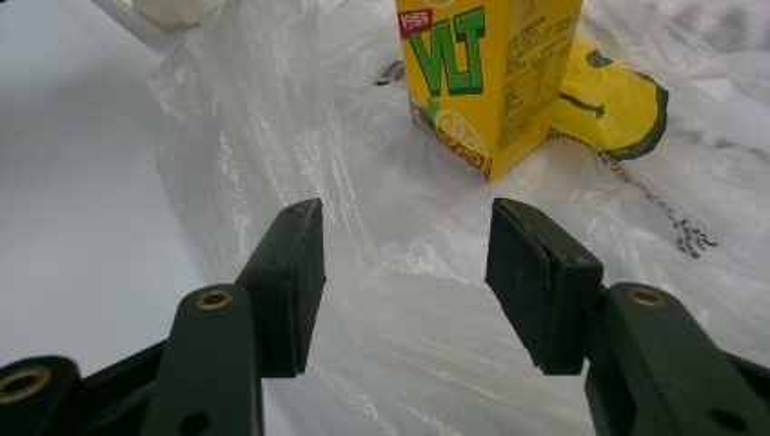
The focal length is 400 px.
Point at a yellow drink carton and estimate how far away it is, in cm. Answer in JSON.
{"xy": [485, 48], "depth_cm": 14.1}
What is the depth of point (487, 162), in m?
0.18
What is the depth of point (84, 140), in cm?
28.6
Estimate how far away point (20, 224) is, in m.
0.24
